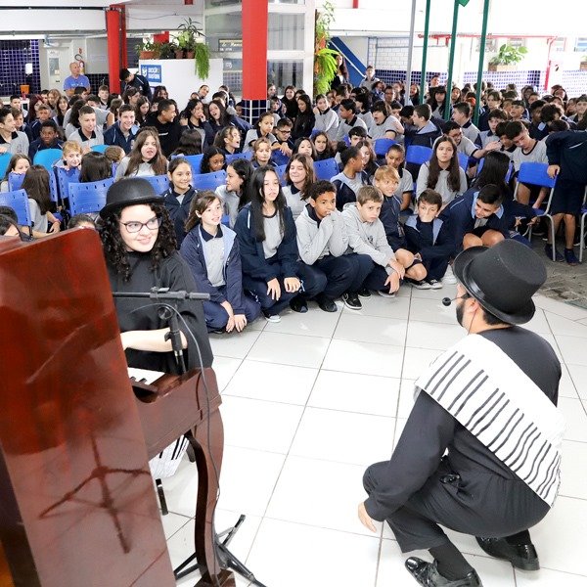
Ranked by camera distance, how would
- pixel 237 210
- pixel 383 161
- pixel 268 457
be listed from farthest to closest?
pixel 383 161
pixel 237 210
pixel 268 457

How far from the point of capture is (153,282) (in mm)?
2732

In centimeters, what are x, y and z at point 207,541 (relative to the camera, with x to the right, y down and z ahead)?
(-31, 89, 239)

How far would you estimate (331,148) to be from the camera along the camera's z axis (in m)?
7.70

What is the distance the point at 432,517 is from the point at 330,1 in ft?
50.2

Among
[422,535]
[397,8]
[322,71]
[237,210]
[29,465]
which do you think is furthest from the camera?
[397,8]

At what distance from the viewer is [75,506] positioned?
5.34 ft

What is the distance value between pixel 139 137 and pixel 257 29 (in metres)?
3.93

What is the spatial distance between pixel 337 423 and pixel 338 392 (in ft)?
1.17

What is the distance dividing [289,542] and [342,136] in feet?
25.1

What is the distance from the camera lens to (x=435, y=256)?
5.79 m

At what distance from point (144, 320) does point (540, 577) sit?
189cm

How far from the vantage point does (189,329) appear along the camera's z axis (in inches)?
93.4

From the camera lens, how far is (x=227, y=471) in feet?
10.8

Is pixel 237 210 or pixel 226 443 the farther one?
pixel 237 210

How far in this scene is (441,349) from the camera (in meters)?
4.68

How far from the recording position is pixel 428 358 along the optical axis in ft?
14.9

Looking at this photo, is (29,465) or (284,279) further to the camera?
(284,279)

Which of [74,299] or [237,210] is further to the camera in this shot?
[237,210]

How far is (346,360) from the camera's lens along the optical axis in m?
4.48

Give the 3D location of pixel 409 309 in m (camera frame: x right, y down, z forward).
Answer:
(0.94, 0.13, 5.41)

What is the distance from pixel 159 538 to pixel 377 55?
824 inches

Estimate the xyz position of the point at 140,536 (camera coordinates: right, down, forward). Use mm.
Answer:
(-431, 684, 1884)
